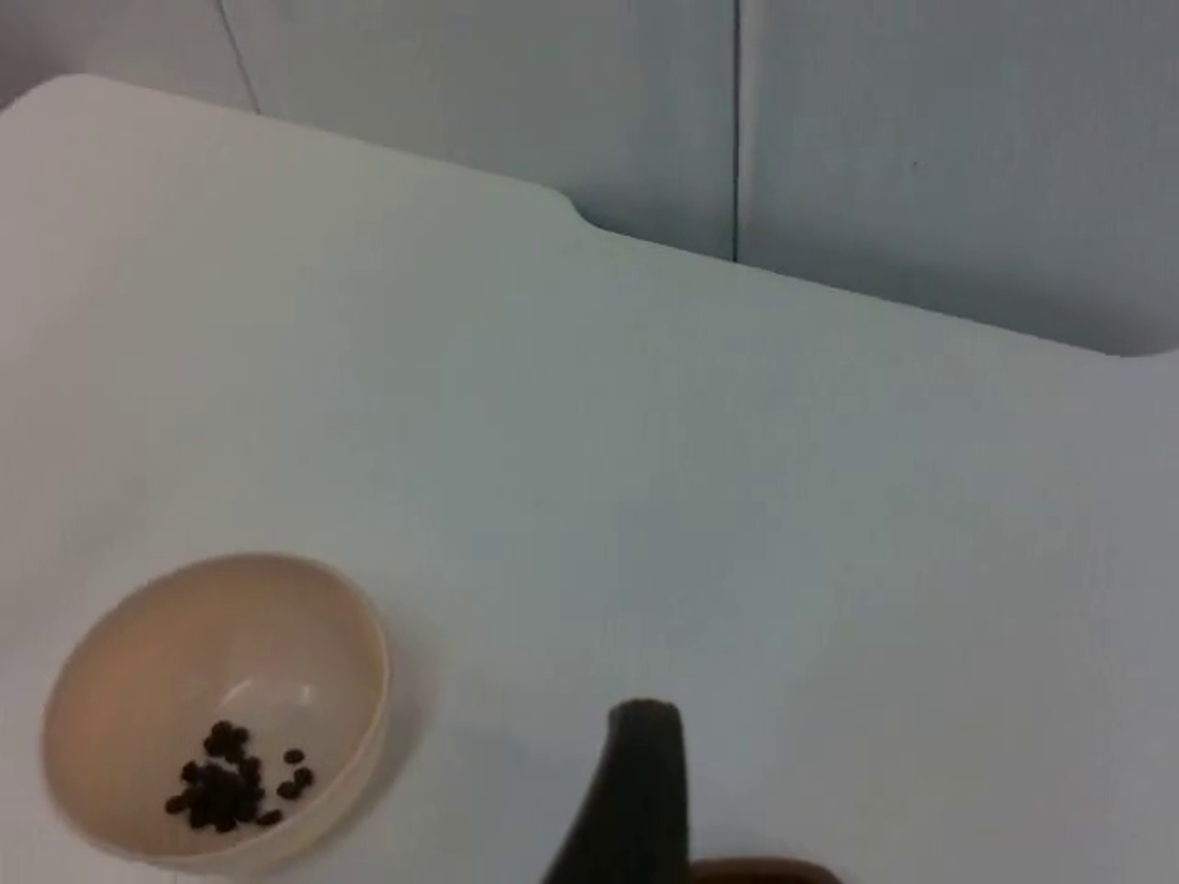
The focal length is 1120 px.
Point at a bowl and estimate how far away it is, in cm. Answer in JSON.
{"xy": [212, 708], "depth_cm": 53.2}
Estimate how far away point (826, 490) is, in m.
0.600
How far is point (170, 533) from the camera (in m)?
0.615
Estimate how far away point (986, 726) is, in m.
0.503
